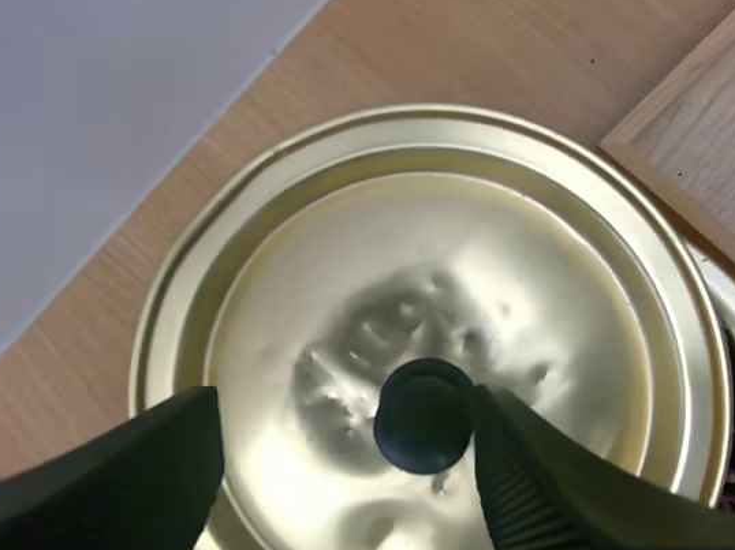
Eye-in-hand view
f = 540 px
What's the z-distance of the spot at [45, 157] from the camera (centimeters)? That's 29.8 centimeters.
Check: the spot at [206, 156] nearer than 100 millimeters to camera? no
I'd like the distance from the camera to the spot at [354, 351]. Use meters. I'd estimate 0.148 meters.
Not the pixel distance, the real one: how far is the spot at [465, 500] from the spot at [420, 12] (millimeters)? Approximately 215 millimeters.
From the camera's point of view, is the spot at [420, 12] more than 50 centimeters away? no
